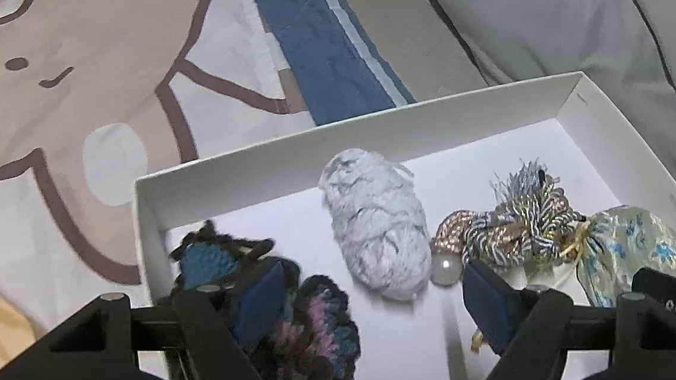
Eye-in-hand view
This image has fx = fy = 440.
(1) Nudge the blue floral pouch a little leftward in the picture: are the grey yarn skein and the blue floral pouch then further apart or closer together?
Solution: closer together
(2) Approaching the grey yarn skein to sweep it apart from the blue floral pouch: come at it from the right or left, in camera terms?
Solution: right
